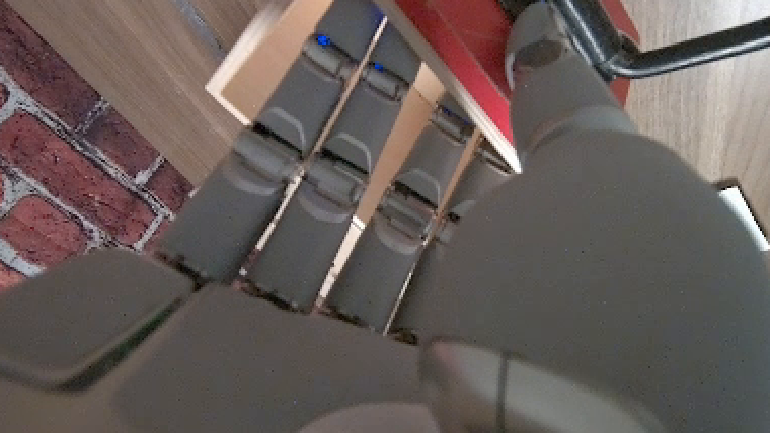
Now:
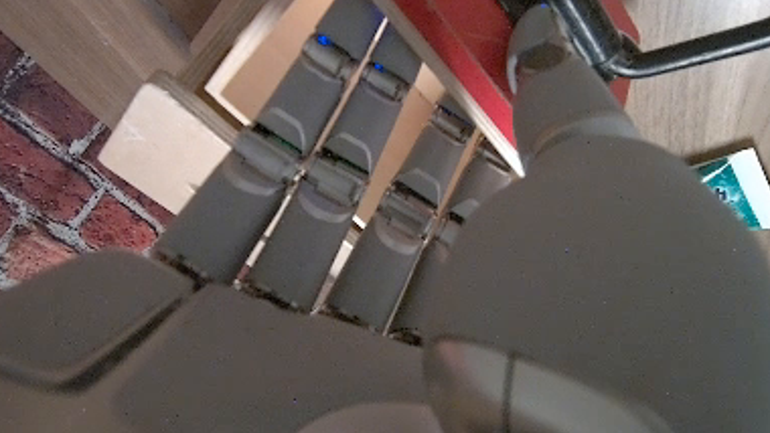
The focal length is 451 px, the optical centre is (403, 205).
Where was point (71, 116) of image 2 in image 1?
[138, 150]
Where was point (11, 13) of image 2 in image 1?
[97, 65]
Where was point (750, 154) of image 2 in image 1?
[735, 191]
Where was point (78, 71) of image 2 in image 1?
[148, 113]
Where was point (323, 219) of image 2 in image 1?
moved
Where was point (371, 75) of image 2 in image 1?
moved
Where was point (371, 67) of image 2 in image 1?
moved
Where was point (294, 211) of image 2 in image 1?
moved
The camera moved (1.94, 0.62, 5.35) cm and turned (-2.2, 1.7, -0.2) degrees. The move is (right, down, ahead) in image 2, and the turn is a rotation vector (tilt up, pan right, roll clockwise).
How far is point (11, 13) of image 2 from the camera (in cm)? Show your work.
Match in image 1: (97, 65)
Lens distortion: small, but non-square pixels can throw off triangulation
Depth ≈ 42.2 cm
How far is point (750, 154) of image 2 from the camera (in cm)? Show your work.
Match in image 1: (735, 191)
Lens distortion: small
Corrected for the turn = (735, 191) rotated by (2.2, -1.7, 0.2) degrees = (715, 175)
Parallax in x = 715 - 750 = -35 px
Pixels from centre = 715 - 403 = 312 px
Depth = (focal length × move right - pixels from centre × move ahead) / parallax = (451 × 1.94 - 312 × 5.35) / (-35) = (874.94 - 1669.2) / (-35) = -794.26 / (-35) = 22.7 cm
